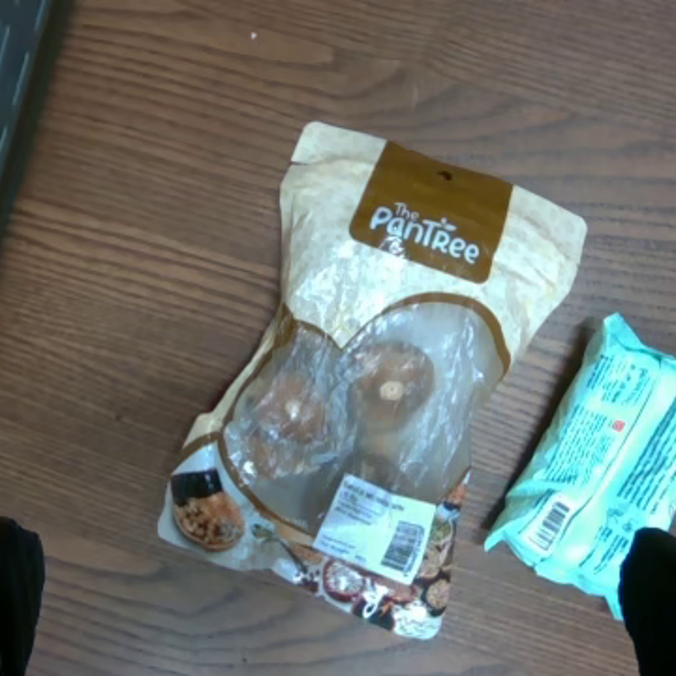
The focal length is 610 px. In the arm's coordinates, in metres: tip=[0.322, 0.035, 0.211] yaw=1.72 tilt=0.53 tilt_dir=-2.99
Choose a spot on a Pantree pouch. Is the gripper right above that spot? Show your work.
Pantree pouch: pixel (316, 491)
Where the gripper would land: (324, 443)
Error right in the picture ~ -0.003 m
Error up in the picture ~ -0.022 m
Picture right, in the arm's axes = (cos(yaw), sin(yaw)) = (cos(1.72), sin(1.72)) = (-0.149, 0.989)
Picture up, in the arm's axes = (-sin(yaw), cos(yaw)) = (-0.989, -0.149)
Move = error right * picture right + error up * picture up = -0.003 * (-0.149, 0.989) + (-0.022) * (-0.989, -0.149) = (0.022, 0.000) m
Target = tip + move = (0.322, 0.035) + (0.022, 0.000) = (0.344, 0.035) m
Length of the move = sqrt(0.022**2 + 0.000**2) = 0.022 m
Lined up (within 0.02 m)? 0.022 >= 0.02, so no
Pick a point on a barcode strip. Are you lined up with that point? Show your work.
Barcode strip: pixel (400, 556)
Where the gripper would land: (324, 443)
Error right in the picture ~ 0.036 m
Error up in the picture ~ -0.051 m
Picture right, in the arm's axes = (cos(yaw), sin(yaw)) = (cos(1.72), sin(1.72)) = (-0.149, 0.989)
Picture up, in the arm's axes = (-sin(yaw), cos(yaw)) = (-0.989, -0.149)
Move = error right * picture right + error up * picture up = 0.036 * (-0.149, 0.989) + (-0.051) * (-0.989, -0.149) = (0.045, 0.043) m
Target = tip + move = (0.322, 0.035) + (0.045, 0.043) = (0.367, 0.078) m
Length of the move = sqrt(0.045**2 + 0.043**2) = 0.062 m
Lined up (within 0.02 m)? 0.062 >= 0.02, so no
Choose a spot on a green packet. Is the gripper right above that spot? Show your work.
Green packet: pixel (650, 410)
Where the gripper would land: (324, 443)
Error right in the picture ~ 0.152 m
Error up in the picture ~ 0.016 m
Picture right, in the arm's axes = (cos(yaw), sin(yaw)) = (cos(1.72), sin(1.72)) = (-0.149, 0.989)
Picture up, in the arm's axes = (-sin(yaw), cos(yaw)) = (-0.989, -0.149)
Move = error right * picture right + error up * picture up = 0.152 * (-0.149, 0.989) + 0.016 * (-0.989, -0.149) = (-0.038, 0.148) m
Target = tip + move = (0.322, 0.035) + (-0.038, 0.148) = (0.284, 0.183) m
Length of the move = sqrt((-0.038)**2 + 0.148**2) = 0.153 m
Lined up (within 0.02 m)? 0.153 >= 0.02, so no
